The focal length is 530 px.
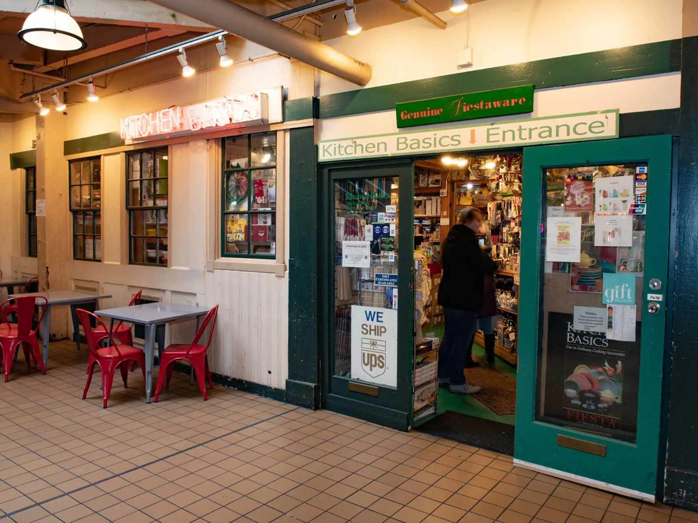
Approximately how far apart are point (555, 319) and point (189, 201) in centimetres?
443

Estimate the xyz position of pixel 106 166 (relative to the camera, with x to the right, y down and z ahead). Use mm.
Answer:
(-3440, -1342, 7575)

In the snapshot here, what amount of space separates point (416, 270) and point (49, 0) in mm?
3571

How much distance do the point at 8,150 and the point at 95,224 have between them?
10.8 feet

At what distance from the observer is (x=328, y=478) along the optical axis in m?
3.77

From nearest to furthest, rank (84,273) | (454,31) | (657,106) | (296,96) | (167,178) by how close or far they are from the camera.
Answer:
(657,106) → (454,31) → (296,96) → (167,178) → (84,273)

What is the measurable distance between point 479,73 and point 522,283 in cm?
168

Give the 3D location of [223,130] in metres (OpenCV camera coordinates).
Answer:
(-1.38, -1.44, 5.85)

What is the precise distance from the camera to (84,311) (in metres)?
5.25

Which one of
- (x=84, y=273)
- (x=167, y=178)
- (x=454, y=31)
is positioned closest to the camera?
(x=454, y=31)

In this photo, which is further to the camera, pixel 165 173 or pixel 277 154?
pixel 165 173

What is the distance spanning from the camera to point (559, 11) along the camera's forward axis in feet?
12.3

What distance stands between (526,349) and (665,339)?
91cm

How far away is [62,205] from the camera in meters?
8.42

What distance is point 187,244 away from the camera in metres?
6.43

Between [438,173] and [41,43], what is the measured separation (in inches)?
233

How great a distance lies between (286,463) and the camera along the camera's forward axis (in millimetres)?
4017

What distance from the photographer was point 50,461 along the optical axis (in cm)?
406

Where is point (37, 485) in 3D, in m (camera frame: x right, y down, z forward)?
(-2.14, 1.54, 3.69)

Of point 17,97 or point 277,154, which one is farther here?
point 17,97

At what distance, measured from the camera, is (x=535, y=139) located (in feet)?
12.5

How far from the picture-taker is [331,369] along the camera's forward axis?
5176 mm

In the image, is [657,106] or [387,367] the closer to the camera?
[657,106]
